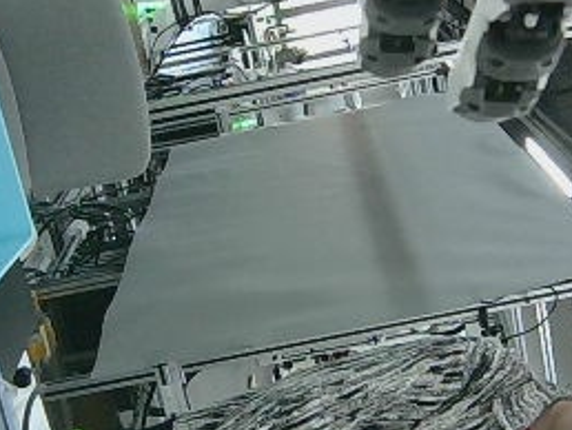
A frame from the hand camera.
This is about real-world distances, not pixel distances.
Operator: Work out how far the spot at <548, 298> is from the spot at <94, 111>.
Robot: 1.27 m
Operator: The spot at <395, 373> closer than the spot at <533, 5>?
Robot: No
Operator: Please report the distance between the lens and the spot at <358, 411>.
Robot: 1.88 m
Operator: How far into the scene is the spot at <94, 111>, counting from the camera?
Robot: 1.92 m
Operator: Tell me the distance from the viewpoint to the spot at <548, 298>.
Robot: 2.56 m
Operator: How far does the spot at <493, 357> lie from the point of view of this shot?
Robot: 1.92 m
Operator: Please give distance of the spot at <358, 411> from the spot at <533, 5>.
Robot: 1.75 m
